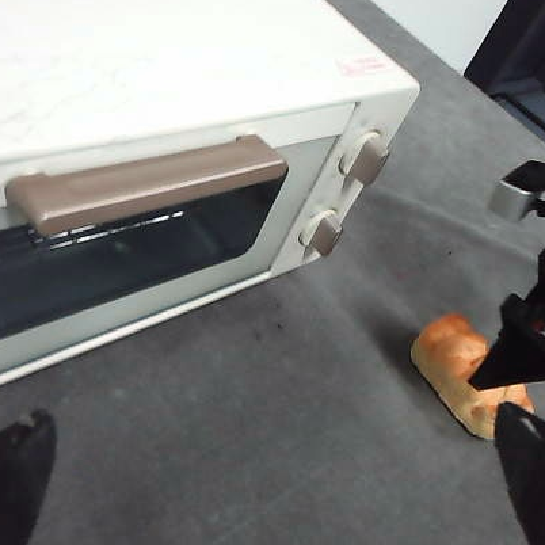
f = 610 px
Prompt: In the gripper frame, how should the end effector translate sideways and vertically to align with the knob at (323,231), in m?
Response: Move the gripper 0.034 metres to the right and 0.060 metres down.

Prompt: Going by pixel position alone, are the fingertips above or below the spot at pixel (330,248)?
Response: In the image, the fingertips are below the spot at pixel (330,248).

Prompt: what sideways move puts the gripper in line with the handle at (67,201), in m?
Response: About 0.084 metres to the left.

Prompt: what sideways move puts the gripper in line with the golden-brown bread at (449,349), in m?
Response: About 0.139 metres to the right.

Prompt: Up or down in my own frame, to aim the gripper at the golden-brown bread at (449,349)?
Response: The gripper should go down.

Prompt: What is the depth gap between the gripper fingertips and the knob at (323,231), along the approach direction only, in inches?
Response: Around 13.6 inches forward.

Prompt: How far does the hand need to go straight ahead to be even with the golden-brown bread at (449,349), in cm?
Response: It's 34.3 centimetres.

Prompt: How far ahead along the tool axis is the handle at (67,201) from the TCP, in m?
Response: Approx. 0.134 metres.

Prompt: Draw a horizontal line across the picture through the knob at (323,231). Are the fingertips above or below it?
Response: In the picture, the fingertips are below the knob at (323,231).

